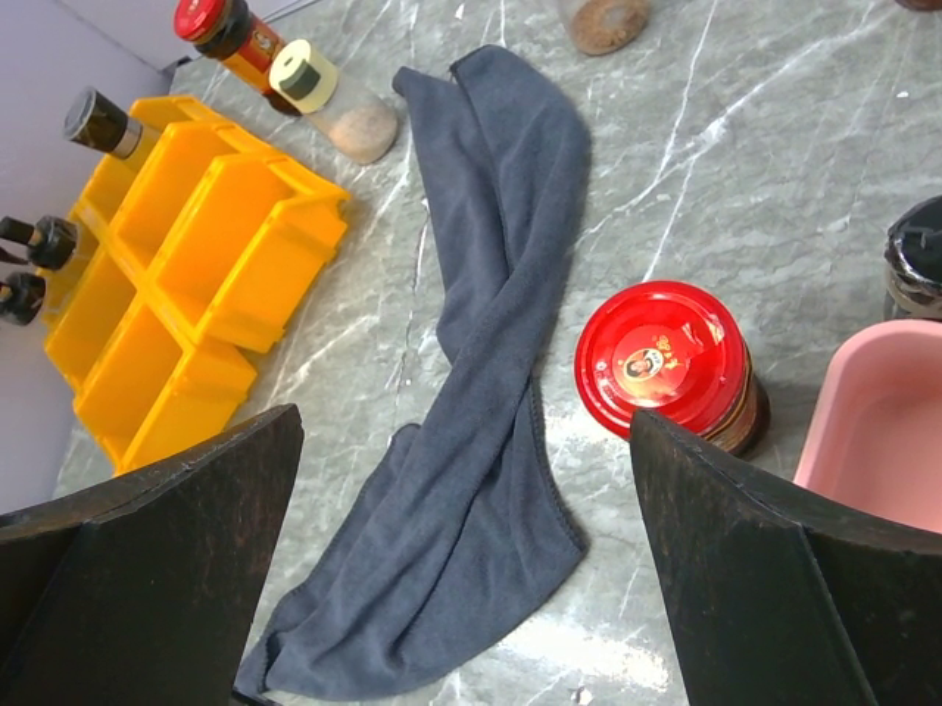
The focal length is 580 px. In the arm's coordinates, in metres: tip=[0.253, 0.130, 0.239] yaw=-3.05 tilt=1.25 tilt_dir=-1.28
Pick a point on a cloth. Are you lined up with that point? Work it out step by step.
Cloth: pixel (457, 540)
Spot straight below the gripper: (681, 490)
Offset right in the picture ≈ -0.147 m
Offset up in the picture ≈ -0.029 m
Picture right, in the arm's axes = (cos(yaw), sin(yaw)) = (cos(-3.05), sin(-3.05)) = (-0.996, -0.091)
Picture up, in the arm's axes = (-sin(yaw), cos(yaw)) = (0.091, -0.996)
Move = offset right × picture right + offset up × picture up = -0.147 × (-0.996, -0.091) + (-0.029) × (0.091, -0.996) = (0.144, 0.042) m
New position = tip + move = (0.253, 0.130) + (0.144, 0.042) = (0.397, 0.172) m
Distance to move = √(0.144² + 0.042²) = 0.150 m
Lined up (within 0.02 m)? 0.150 ≥ 0.02, so no
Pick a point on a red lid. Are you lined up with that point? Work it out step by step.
Red lid: pixel (663, 346)
Spot straight below the gripper: (681, 490)
Offset right in the picture ≈ 0.030 m, after correcting for the viewing angle (in raw pixels, the point is left of the landing spot)
Offset up in the picture ≈ 0.042 m
Picture right, in the arm's axes = (cos(yaw), sin(yaw)) = (cos(-3.05), sin(-3.05)) = (-0.996, -0.091)
Picture up, in the arm's axes = (-sin(yaw), cos(yaw)) = (0.091, -0.996)
Move = offset right × picture right + offset up × picture up = 0.030 × (-0.996, -0.091) + 0.042 × (0.091, -0.996) = (-0.026, -0.045) m
New position = tip + move = (0.253, 0.130) + (-0.026, -0.045) = (0.227, 0.085) m
Distance to move = √((-0.026)² + (-0.045)²) = 0.052 m
Lined up (within 0.02 m)? 0.052 ≥ 0.02, so no
